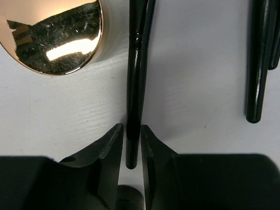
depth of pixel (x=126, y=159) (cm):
15.9
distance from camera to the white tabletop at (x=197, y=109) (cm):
14.3
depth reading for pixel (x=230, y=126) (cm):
14.9
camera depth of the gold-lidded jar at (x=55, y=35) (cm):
8.1
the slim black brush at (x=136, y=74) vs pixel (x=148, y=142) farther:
slim black brush at (x=136, y=74)
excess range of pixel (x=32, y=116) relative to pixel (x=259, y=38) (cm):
3.3
